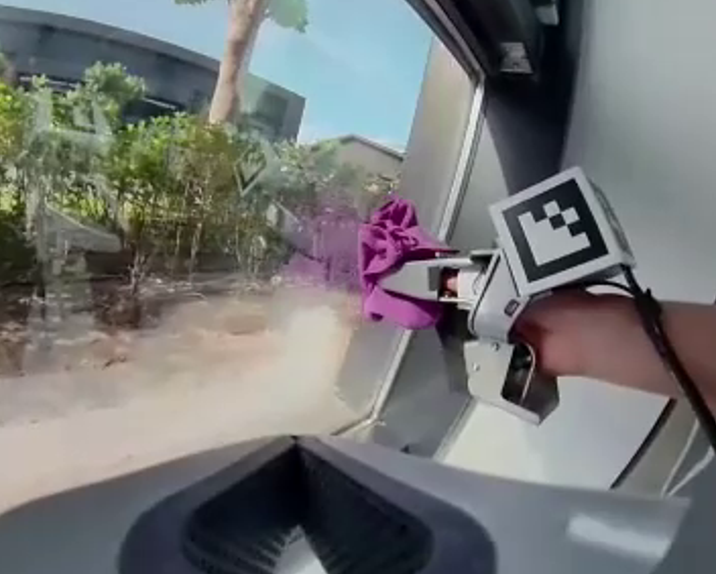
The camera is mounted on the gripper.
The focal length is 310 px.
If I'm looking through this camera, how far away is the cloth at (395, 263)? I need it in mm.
roughly 272 mm
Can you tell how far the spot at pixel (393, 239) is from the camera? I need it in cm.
roughly 27.8 cm
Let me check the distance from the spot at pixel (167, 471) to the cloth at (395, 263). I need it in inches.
roughly 9.2 in
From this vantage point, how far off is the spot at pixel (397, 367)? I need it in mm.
roughly 491 mm
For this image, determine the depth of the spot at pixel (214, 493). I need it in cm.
roughly 6.2 cm
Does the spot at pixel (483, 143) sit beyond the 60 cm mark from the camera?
no
